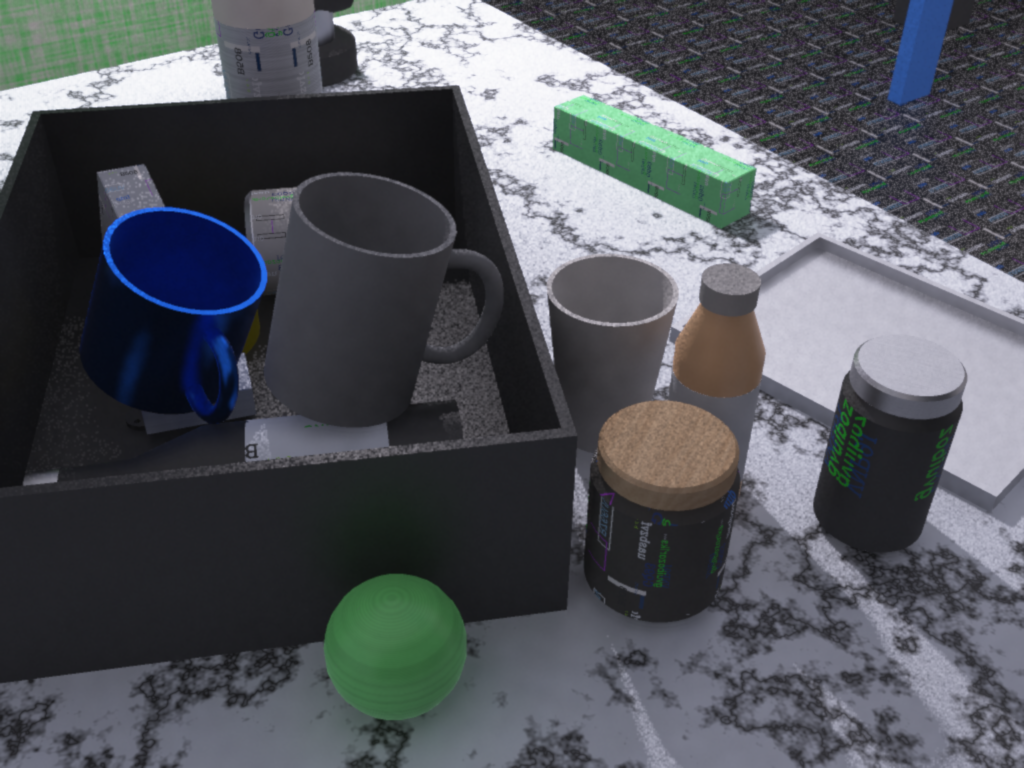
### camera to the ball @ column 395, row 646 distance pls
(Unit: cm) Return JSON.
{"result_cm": 48}

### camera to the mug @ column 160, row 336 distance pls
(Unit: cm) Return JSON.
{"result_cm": 58}

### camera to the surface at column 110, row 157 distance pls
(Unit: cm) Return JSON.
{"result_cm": 80}

